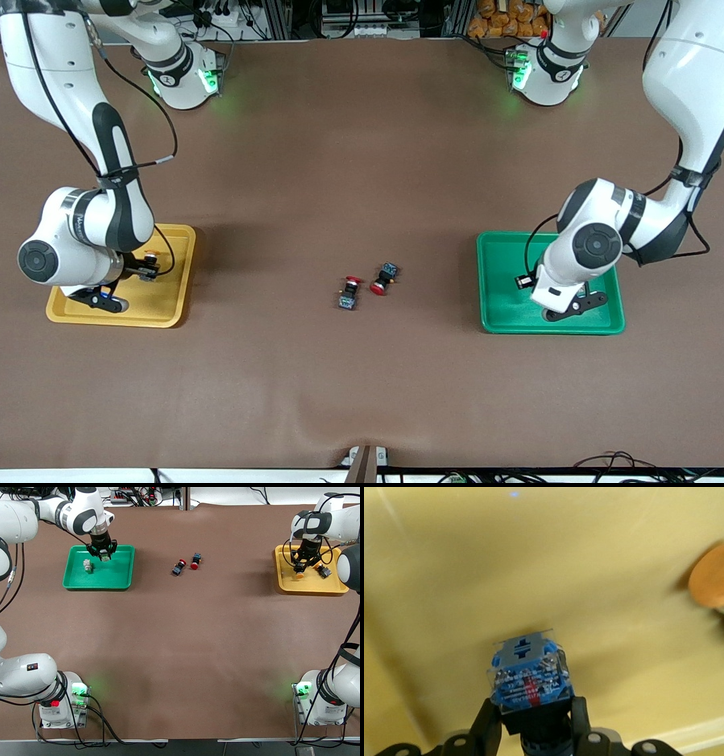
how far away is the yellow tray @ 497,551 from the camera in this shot 15.3 cm
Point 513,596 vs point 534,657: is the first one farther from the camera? yes
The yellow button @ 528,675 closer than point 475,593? yes
